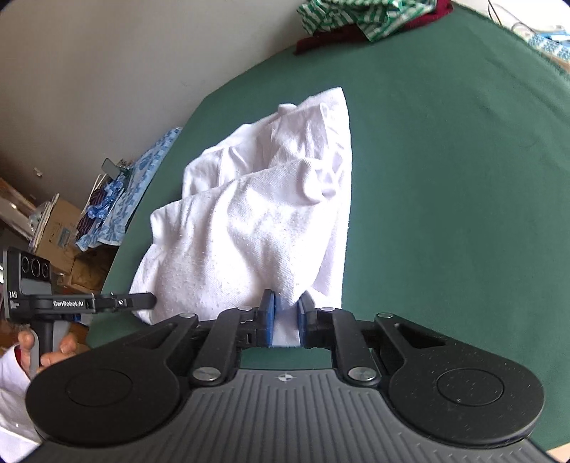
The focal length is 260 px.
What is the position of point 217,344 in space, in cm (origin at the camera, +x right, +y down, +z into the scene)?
(-1.9, 3.2, 7.0)

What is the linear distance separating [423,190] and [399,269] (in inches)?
2.57

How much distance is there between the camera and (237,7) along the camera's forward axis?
50.5 cm

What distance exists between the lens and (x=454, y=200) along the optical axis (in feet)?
0.52

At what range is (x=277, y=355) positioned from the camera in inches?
6.81

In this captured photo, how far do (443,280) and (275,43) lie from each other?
2.373ft

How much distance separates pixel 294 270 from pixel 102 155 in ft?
4.38

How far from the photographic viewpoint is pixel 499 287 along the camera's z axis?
115mm

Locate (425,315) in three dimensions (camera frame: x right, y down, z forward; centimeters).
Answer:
(8.3, 4.8, 13.6)

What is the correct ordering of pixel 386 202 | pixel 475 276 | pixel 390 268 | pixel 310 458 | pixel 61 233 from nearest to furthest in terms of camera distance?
pixel 310 458 → pixel 475 276 → pixel 390 268 → pixel 386 202 → pixel 61 233

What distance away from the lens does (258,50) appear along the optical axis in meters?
0.62

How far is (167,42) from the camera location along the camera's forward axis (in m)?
0.60

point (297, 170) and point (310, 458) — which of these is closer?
point (310, 458)

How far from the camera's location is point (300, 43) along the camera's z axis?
1.583ft

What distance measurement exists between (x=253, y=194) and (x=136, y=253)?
343 millimetres

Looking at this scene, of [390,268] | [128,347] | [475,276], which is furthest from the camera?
[390,268]

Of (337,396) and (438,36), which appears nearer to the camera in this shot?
(337,396)

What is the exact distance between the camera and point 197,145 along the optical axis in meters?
0.52

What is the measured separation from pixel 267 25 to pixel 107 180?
2.781 ft

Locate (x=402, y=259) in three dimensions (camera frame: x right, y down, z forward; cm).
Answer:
(7.8, 1.8, 16.3)

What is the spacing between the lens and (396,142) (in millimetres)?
217

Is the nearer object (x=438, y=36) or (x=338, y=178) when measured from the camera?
(x=338, y=178)

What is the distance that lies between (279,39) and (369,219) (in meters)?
0.65
